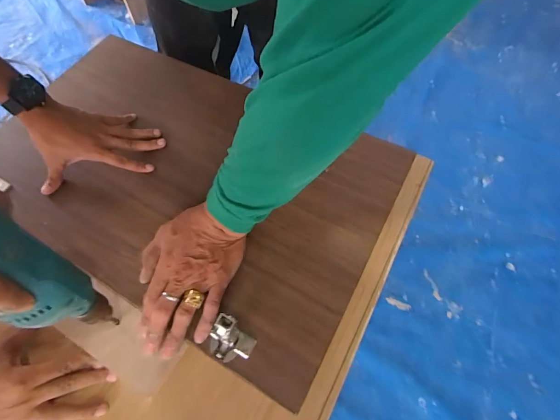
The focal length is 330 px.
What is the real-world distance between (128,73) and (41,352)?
0.479 metres

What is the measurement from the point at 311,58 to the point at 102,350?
0.404 metres

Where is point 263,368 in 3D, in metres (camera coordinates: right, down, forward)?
(-0.019, 0.181, 0.391)

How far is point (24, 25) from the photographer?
5.650ft

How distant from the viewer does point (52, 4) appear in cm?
175.9

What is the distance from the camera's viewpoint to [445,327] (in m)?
1.048

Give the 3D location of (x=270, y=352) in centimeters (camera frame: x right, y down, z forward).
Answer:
(-1.2, 16.5, 39.7)

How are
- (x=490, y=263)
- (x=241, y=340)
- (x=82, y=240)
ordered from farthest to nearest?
1. (x=490, y=263)
2. (x=82, y=240)
3. (x=241, y=340)

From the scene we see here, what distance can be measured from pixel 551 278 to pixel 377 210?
1002 millimetres

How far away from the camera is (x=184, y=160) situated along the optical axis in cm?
51.6

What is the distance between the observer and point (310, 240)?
0.454 metres

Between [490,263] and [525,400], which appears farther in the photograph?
[490,263]

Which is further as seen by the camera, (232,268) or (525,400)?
(525,400)

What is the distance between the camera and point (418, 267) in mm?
1126

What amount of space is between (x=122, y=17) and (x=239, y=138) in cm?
192.6

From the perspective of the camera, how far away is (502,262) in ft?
3.663

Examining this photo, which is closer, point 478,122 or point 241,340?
point 241,340

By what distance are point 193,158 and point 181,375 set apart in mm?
302

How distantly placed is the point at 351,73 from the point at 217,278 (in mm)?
301

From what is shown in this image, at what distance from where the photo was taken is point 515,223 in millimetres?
1219

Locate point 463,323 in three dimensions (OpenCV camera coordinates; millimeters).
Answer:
(554, 342, 1062)

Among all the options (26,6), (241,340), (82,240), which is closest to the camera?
(241,340)

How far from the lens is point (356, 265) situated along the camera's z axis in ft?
1.437
